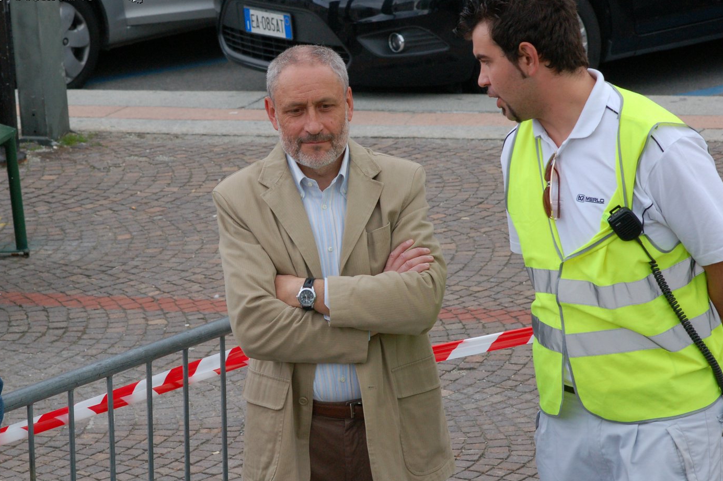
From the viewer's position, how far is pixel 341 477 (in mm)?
5496

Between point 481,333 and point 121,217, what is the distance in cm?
424

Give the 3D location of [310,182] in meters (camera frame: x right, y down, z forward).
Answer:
(-0.14, -0.16, 5.62)

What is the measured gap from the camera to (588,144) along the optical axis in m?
4.99

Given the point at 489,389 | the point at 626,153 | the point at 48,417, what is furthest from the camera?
the point at 489,389

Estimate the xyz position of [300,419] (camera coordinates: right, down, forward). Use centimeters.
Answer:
(-17, 49, 540)

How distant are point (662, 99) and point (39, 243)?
6307 mm

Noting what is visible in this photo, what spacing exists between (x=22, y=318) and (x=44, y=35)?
228 inches

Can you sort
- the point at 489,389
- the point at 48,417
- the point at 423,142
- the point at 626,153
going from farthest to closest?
the point at 423,142, the point at 489,389, the point at 48,417, the point at 626,153

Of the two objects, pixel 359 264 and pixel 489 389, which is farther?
pixel 489 389

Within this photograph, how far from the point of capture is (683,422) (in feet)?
16.0

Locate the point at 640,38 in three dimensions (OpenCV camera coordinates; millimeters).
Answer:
(2483, -1793, 17602)

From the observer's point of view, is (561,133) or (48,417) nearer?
(561,133)

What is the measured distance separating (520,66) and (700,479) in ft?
3.70

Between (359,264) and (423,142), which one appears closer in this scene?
(359,264)

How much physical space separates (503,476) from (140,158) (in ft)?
27.3

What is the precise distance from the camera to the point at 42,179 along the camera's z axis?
49.3 ft

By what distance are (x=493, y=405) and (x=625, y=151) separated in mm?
4197

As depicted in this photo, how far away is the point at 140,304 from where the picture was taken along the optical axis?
36.4 feet

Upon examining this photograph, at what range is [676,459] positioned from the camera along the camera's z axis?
4.83 m

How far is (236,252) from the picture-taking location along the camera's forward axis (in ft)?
17.9

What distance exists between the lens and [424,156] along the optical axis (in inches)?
591

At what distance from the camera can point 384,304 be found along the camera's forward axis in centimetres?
526
